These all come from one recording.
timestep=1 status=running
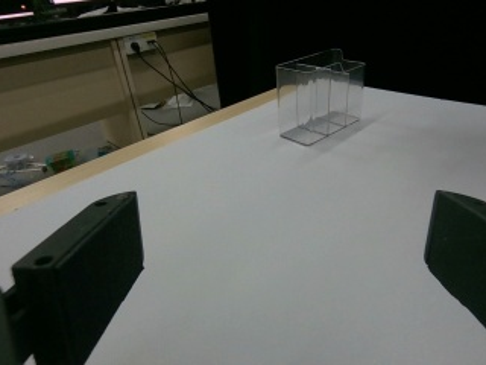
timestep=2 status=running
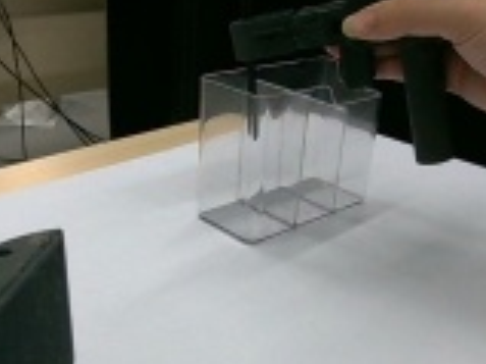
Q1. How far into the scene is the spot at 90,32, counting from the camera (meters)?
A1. about 1.822 metres

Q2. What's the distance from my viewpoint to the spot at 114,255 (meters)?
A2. about 0.418 metres

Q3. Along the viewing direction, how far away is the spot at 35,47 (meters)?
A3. about 1.730 metres

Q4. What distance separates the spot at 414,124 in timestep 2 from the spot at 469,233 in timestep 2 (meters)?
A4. about 0.116 metres

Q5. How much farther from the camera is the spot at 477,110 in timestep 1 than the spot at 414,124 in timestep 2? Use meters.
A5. 0.088 metres

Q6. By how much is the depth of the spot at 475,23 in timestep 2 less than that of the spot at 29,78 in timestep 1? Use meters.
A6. 0.990 metres

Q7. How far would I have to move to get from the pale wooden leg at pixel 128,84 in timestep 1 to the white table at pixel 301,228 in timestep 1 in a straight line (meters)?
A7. about 1.515 metres

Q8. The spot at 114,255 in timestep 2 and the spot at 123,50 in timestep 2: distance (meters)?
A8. about 1.151 metres

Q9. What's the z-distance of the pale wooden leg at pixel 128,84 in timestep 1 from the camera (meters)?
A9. about 1.602 metres

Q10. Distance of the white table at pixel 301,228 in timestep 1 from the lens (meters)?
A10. about 0.309 metres

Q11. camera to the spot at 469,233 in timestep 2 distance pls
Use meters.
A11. about 0.480 metres

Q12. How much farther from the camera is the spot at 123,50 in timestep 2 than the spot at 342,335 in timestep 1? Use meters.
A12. 1.289 metres

